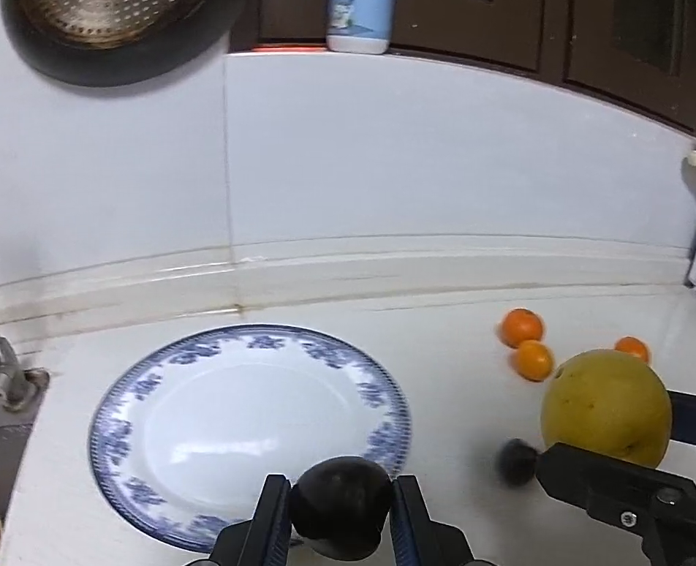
distance from camera to the point at (x=159, y=41) (mm)? Tell me briefly. -> 298 mm.
In this image, is the point at (x=494, y=452) over 200 mm away from the camera? -> yes
Is the point at (x=120, y=546) more in the foreground than the point at (x=240, y=192)? -> yes
Taking 220 mm as the threshold, is the point at (x=476, y=425) beyond it from the camera? -> yes
